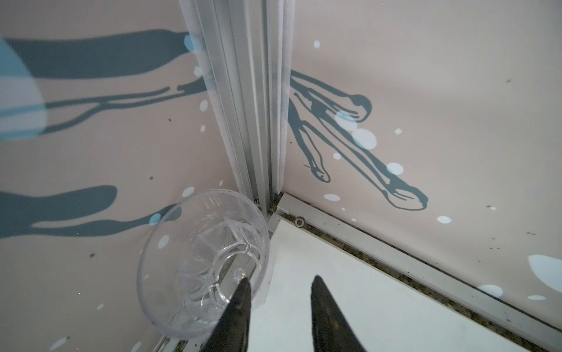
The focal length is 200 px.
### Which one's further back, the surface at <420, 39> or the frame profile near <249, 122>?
The frame profile near <249, 122>

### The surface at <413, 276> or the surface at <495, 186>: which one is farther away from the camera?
The surface at <413, 276>

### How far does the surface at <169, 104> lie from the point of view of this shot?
11.0 centimetres

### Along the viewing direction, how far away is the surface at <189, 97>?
12.1 centimetres

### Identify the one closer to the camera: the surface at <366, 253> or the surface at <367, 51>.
The surface at <367, 51>

